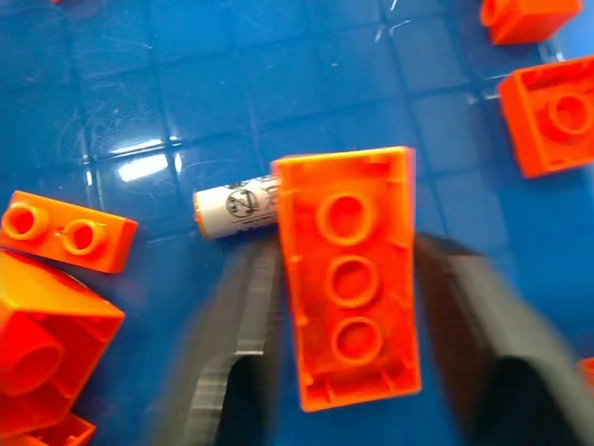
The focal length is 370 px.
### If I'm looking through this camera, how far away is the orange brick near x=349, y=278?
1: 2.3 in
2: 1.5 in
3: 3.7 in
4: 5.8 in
3

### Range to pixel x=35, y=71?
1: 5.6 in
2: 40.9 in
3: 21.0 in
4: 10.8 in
1

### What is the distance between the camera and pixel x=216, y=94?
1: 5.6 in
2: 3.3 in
1

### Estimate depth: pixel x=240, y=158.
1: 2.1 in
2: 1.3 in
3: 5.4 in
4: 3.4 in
3

